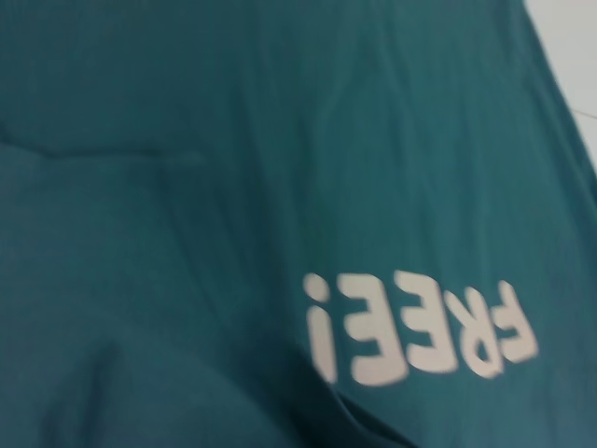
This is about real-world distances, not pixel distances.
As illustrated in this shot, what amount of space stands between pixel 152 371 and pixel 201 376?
0.020m

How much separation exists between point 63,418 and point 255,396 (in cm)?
7.3

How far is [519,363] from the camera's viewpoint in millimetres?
339

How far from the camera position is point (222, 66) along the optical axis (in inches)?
11.45

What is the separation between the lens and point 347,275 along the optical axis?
0.285 m

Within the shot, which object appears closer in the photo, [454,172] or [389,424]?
[389,424]

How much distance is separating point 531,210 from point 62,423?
0.348 m

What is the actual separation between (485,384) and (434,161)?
0.141 meters

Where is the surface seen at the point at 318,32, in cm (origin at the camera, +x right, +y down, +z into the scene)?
(1.6, -12.1, 35.2)

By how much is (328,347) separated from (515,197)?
0.222 m

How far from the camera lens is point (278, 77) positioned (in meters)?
0.313

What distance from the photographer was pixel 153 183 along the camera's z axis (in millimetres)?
239

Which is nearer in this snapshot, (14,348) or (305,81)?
(14,348)

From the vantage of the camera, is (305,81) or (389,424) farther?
(305,81)

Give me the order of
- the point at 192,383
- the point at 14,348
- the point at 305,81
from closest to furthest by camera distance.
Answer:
the point at 14,348, the point at 192,383, the point at 305,81

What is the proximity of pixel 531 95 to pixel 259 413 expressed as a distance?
0.393 meters

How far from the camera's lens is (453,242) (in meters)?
0.348

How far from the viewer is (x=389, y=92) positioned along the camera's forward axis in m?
0.371

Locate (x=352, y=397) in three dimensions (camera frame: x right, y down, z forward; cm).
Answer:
(2.7, 7.6, 25.7)

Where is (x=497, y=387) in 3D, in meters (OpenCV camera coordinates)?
(0.114, 0.089, 0.318)

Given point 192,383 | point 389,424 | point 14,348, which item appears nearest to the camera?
point 14,348

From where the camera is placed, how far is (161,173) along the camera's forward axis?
0.243 metres

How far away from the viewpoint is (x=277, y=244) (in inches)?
10.47
